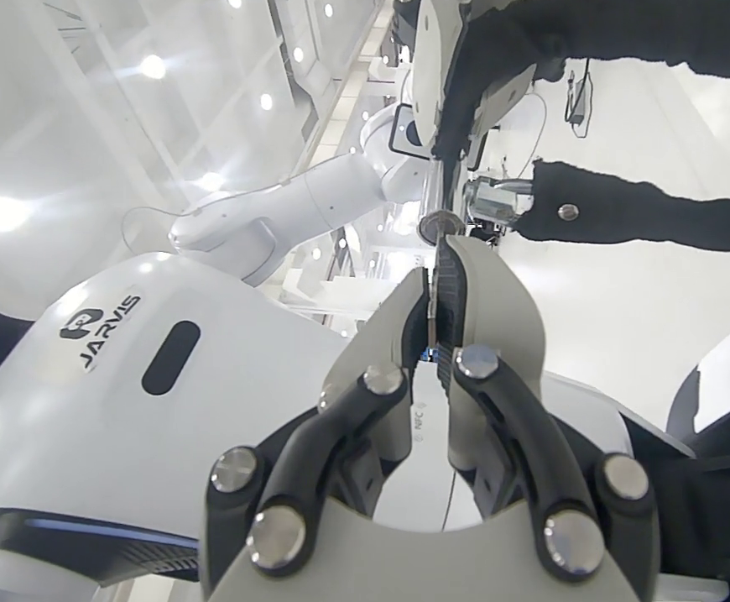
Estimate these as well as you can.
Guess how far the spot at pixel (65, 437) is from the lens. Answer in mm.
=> 300 millimeters
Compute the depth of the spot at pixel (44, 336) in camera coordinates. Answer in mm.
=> 329 millimeters
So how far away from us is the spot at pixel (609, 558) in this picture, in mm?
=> 54 millimeters
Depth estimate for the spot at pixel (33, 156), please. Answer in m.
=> 2.652 meters
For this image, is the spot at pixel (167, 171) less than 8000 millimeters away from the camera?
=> yep
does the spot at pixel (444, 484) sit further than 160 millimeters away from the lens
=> yep
